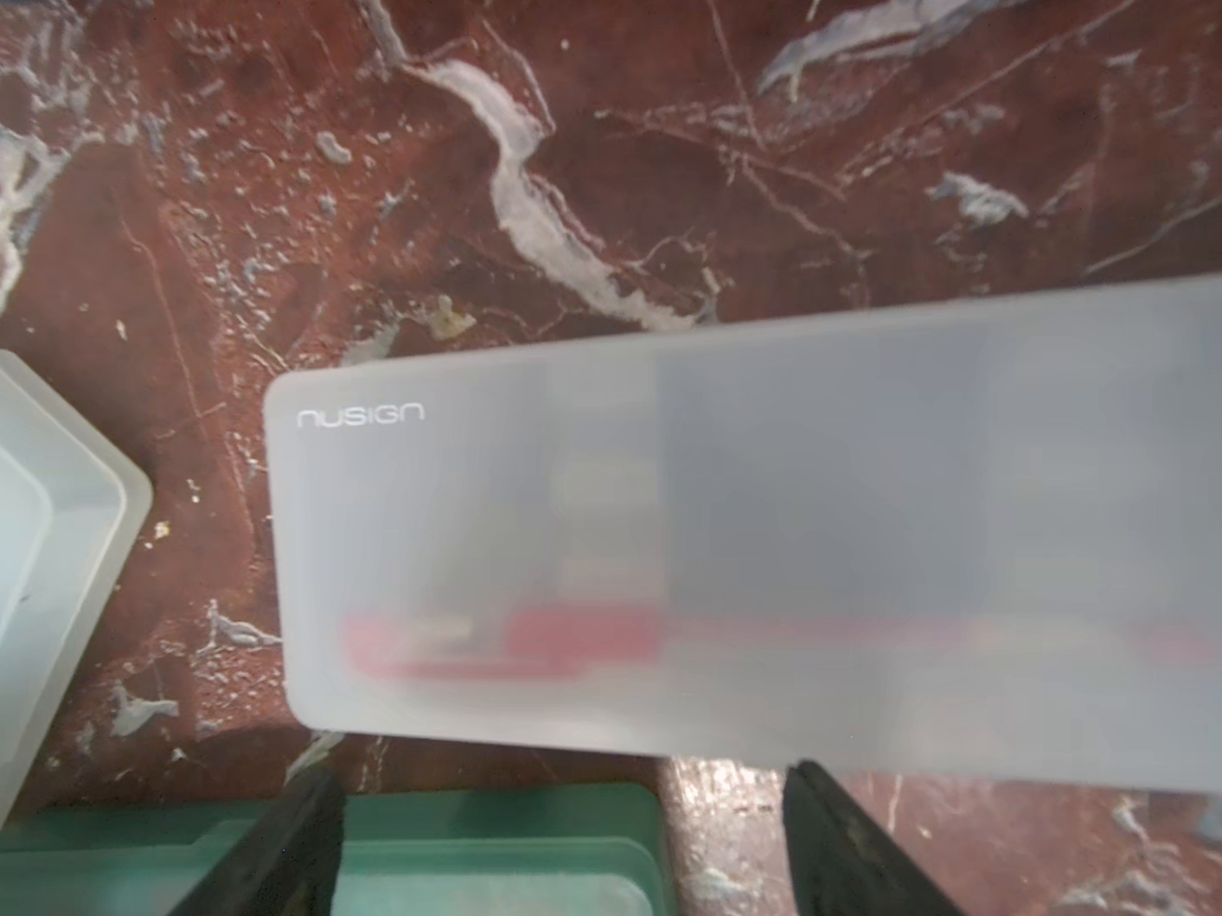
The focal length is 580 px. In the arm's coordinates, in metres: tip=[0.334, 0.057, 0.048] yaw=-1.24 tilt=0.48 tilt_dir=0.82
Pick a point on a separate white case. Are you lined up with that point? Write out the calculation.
Separate white case: at (820, 534)
Going straight down, the gripper lands at: (582, 737)
Error right in the picture ≈ 0.042 m
Error up in the picture ≈ 0.039 m
Picture right, in the arm's axes = (cos(yaw), sin(yaw)) = (cos(-1.24), sin(-1.24)) = (0.325, -0.946)
Picture up, in the arm's axes = (-sin(yaw), cos(yaw)) = (0.946, 0.325)
Move = error right · picture right + error up · picture up = 0.042 · (0.325, -0.946) + 0.039 · (0.946, 0.325) = (0.051, -0.027) m
Goal = tip + move = (0.334, 0.057) + (0.051, -0.027) = (0.385, 0.030) m
Length of the move = √(0.051² + (-0.027)²) = 0.058 m
Lined up (within 0.02 m)? 0.058 ≥ 0.02, so no
